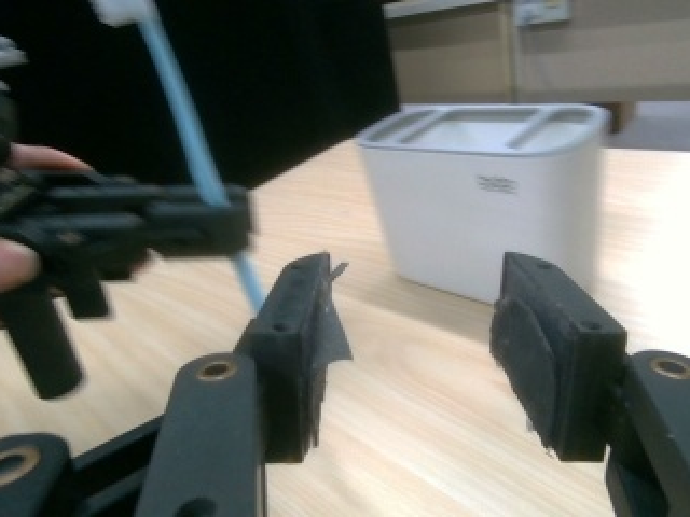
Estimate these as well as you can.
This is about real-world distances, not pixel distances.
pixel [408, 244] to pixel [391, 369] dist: 3.6 inches
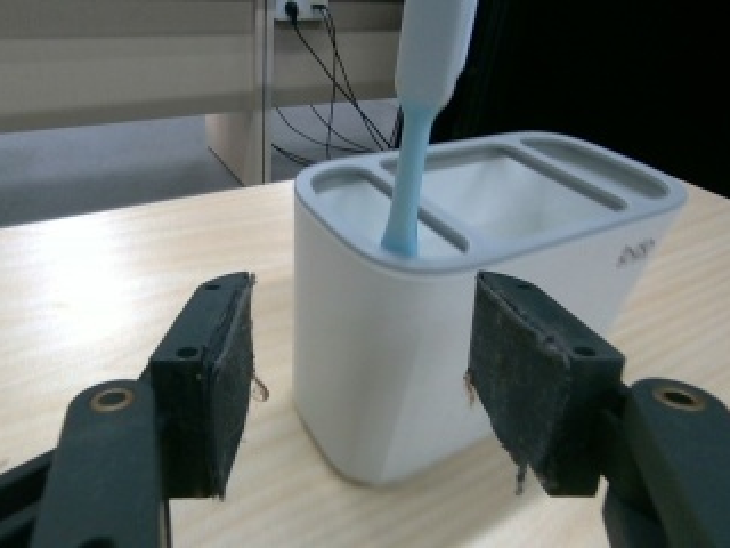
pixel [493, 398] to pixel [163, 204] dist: 13.7 inches
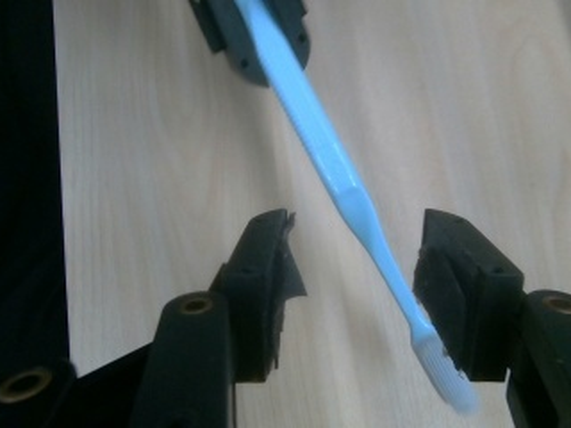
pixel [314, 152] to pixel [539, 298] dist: 3.4 inches
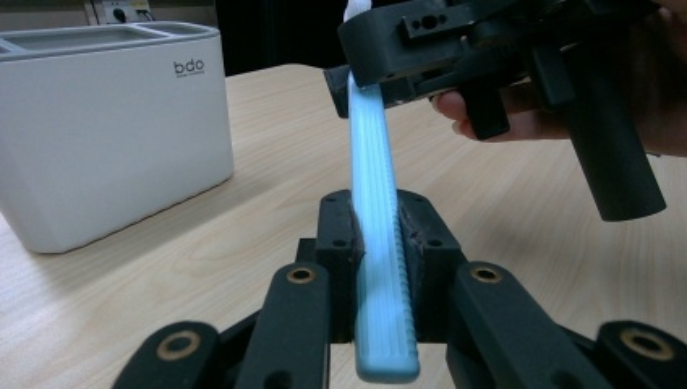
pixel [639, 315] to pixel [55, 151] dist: 12.7 inches
